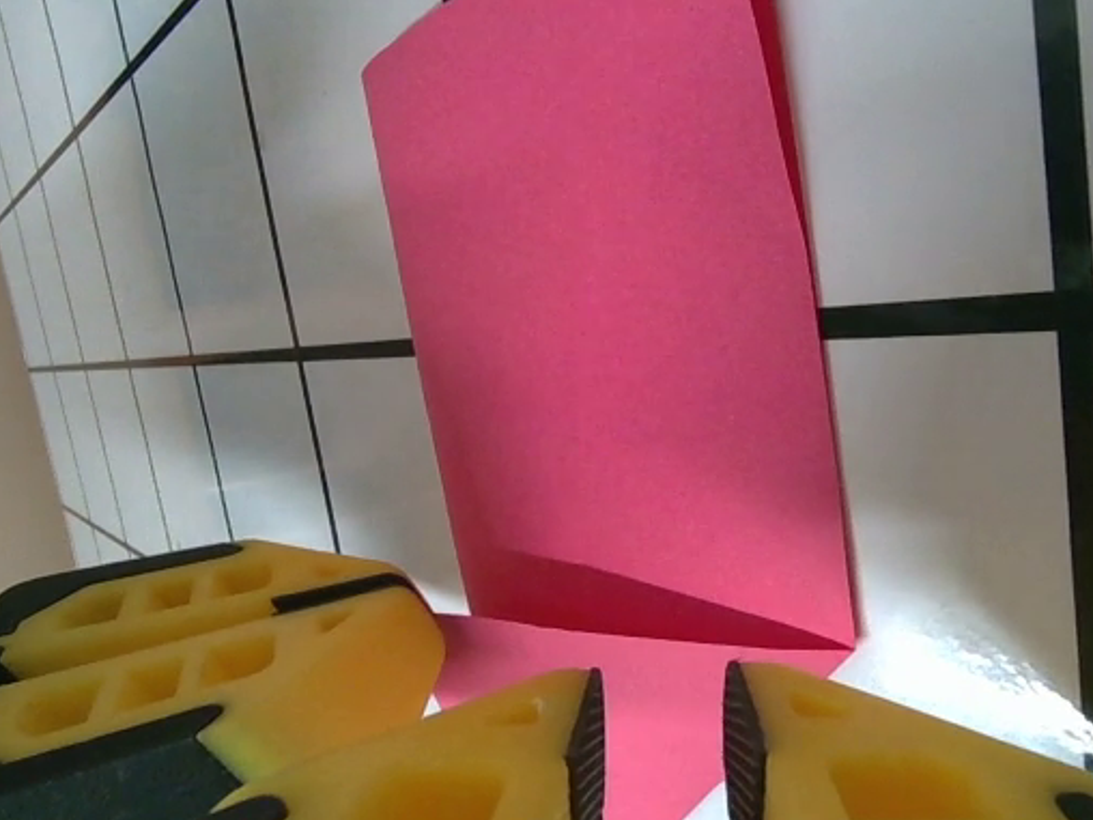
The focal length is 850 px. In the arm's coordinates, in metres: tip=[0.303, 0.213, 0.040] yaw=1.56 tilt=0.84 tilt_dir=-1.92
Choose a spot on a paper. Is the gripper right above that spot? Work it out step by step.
Paper: at (592, 192)
Going straight down, the gripper lands at: (826, 619)
Gap right in the picture ≈ -0.043 m
Gap up in the picture ≈ 0.057 m
Picture right, in the arm's axes = (cos(yaw), sin(yaw)) = (cos(1.56), sin(1.56)) = (0.011, 1.000)
Picture up, in the arm's axes = (-sin(yaw), cos(yaw)) = (-1.000, 0.011)
Move = gap right × picture right + gap up × picture up = -0.043 × (0.011, 1.000) + 0.057 × (-1.000, 0.011) = (-0.057, -0.042) m
New position = tip + move = (0.303, 0.213) + (-0.057, -0.042) = (0.246, 0.171) m
Length of the move = √((-0.057)² + (-0.042)²) = 0.071 m
Lined up (within 0.02 m)? 0.071 ≥ 0.02, so no
